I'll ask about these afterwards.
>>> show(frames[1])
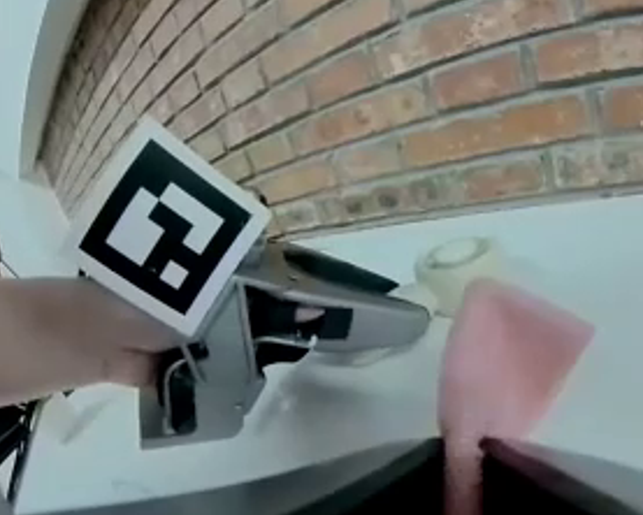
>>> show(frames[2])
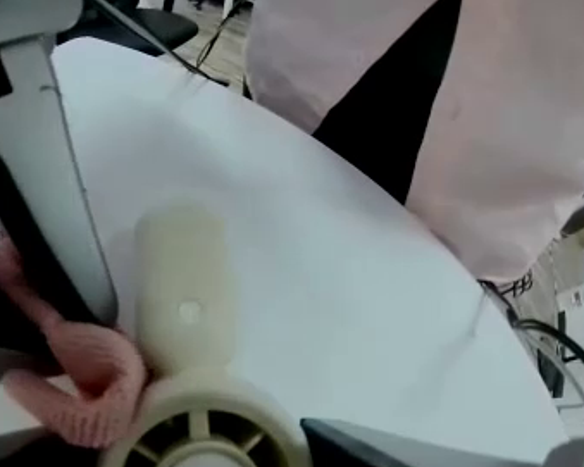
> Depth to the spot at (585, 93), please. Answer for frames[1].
0.259 metres.
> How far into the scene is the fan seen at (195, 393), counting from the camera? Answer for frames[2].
0.062 metres.
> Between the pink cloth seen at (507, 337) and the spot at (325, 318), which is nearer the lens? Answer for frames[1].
The pink cloth seen at (507, 337).
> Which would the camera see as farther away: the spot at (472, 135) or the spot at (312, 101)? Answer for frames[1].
The spot at (312, 101).
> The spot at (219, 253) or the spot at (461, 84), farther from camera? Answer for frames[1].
The spot at (461, 84).
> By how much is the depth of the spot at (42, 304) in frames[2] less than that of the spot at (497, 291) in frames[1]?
0.053 metres.
